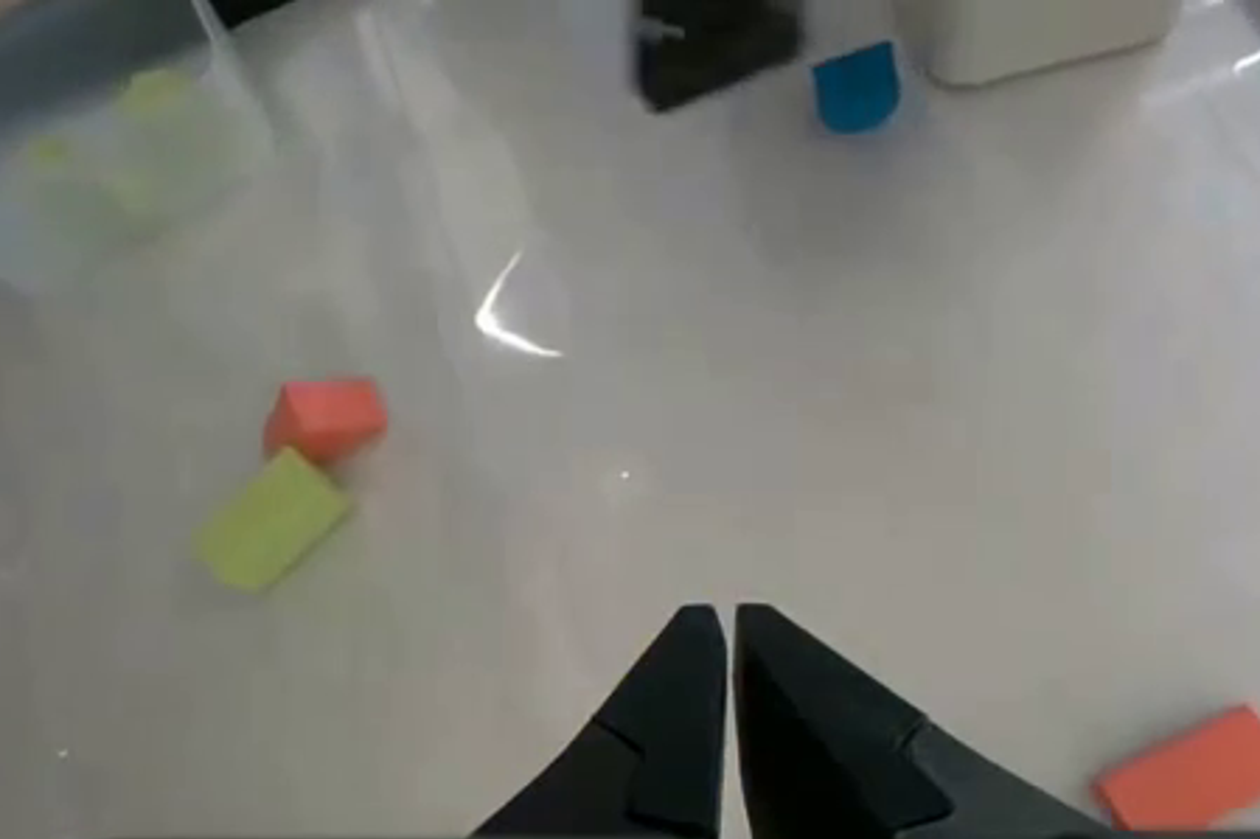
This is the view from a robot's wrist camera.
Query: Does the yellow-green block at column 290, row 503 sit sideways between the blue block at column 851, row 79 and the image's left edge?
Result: yes
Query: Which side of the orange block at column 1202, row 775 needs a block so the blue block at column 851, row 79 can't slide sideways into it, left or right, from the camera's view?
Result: left
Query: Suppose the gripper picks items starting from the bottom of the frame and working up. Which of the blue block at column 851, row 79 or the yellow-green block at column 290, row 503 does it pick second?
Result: the blue block
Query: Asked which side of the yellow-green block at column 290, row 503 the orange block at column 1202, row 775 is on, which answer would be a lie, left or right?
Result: left
